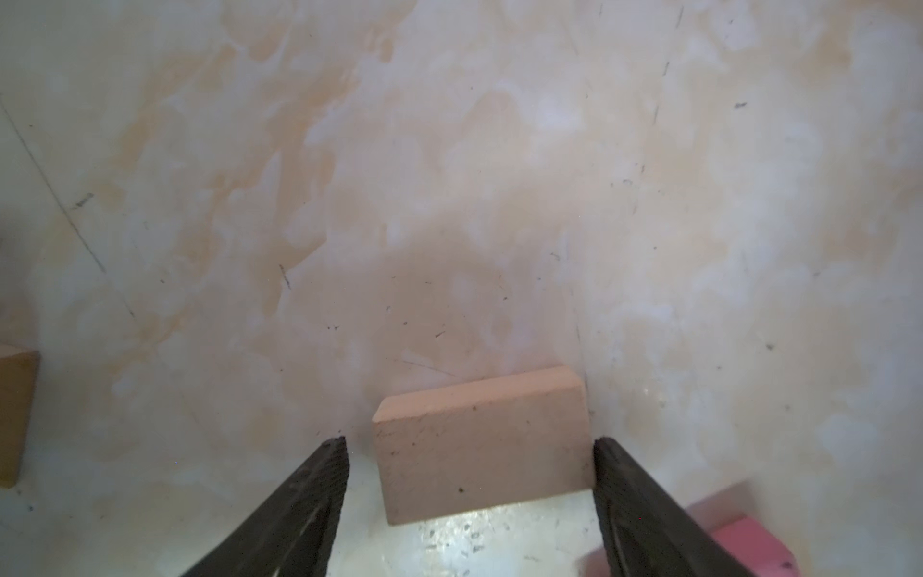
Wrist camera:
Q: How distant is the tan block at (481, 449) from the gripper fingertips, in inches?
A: 0.7
